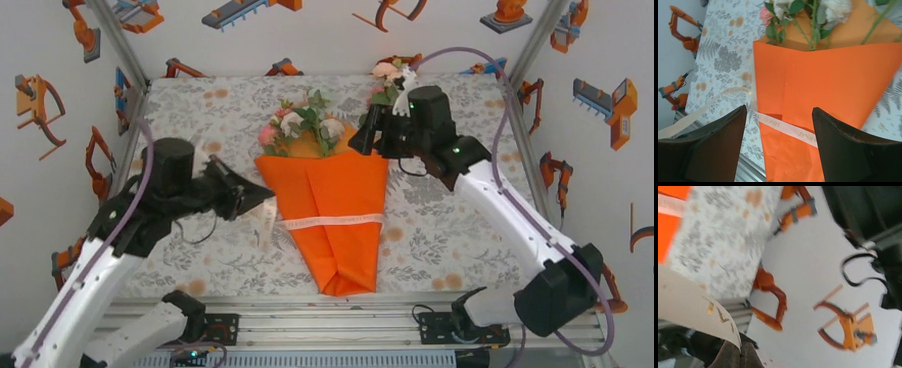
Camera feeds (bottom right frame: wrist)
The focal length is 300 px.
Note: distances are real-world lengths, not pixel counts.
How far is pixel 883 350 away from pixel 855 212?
606mm

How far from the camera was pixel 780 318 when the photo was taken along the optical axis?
35.57 inches

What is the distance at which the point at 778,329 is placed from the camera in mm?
904

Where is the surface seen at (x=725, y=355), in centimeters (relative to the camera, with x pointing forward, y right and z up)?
(11.3, -2.1, -3.1)

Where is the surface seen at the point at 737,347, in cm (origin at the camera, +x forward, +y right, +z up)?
(12.4, -1.8, -3.0)

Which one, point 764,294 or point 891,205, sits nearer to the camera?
point 891,205

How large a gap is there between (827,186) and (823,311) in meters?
0.553

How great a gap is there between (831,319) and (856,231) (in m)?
0.582

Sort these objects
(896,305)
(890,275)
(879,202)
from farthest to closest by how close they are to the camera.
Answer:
1. (896,305)
2. (890,275)
3. (879,202)

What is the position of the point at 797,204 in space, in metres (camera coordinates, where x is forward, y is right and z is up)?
(0.901, 0.046, 0.208)

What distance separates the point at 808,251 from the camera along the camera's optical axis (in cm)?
88.6

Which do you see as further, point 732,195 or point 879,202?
point 732,195

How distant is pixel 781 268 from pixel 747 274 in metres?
0.128

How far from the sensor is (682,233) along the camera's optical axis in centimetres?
51.9

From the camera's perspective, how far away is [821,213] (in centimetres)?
87.9

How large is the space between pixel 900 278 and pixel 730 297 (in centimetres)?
48.6

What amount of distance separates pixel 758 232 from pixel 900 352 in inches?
19.49

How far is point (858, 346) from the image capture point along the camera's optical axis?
32.67 inches

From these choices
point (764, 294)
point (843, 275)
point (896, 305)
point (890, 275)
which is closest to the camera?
point (890, 275)

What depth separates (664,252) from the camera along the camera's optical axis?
1.401ft

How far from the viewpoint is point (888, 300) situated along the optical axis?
402mm

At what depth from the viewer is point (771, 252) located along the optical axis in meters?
0.920

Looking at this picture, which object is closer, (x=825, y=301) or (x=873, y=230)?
(x=873, y=230)
